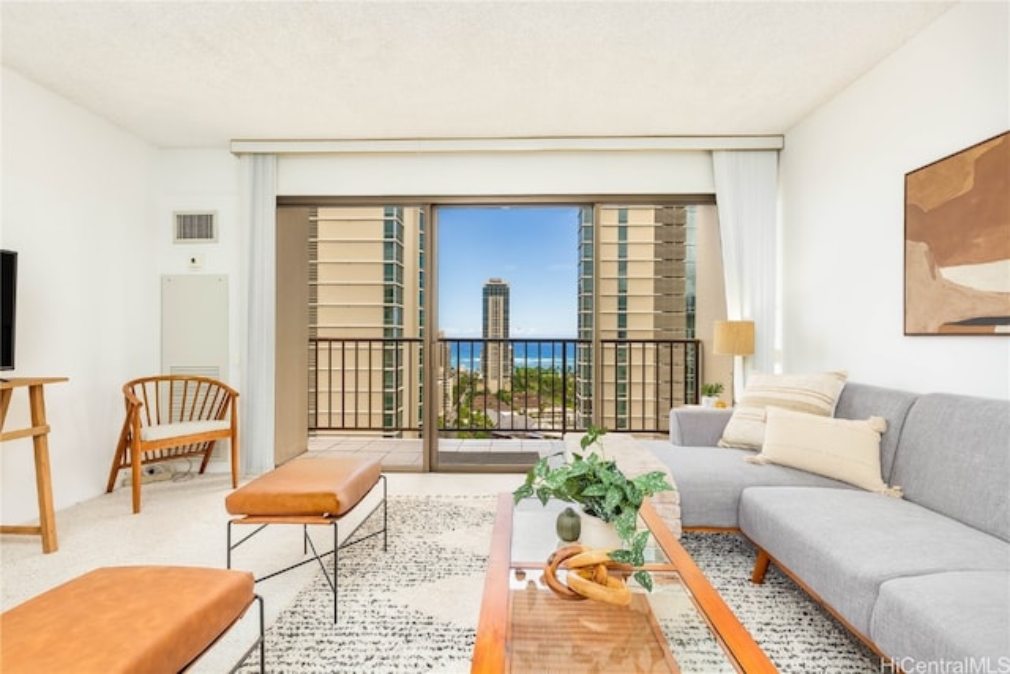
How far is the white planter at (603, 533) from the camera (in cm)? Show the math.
Edges: (579, 541), (621, 541)
Real size ≈ 13.5 cm
Size in pixels = 621 - 579 = 42 px
Focal length ≈ 510 px
Depth = focal length * real size / size in pixels = 510 * 13.5 / 42 = 163.9 cm
